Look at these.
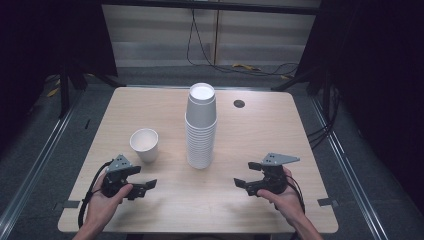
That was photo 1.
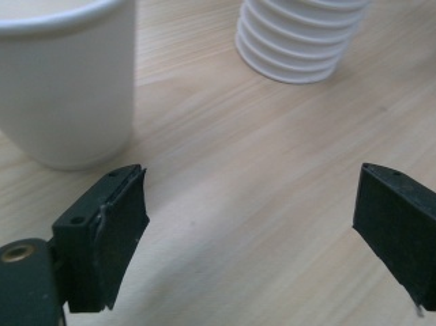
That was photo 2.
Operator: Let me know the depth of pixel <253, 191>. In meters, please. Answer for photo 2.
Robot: 0.170
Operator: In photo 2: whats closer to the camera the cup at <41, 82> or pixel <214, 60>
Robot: cup at <41, 82>
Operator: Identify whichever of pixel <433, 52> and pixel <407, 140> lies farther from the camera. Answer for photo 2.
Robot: pixel <433, 52>
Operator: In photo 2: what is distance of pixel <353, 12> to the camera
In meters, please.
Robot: 0.187
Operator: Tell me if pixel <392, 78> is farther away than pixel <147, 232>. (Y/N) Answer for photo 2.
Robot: Y
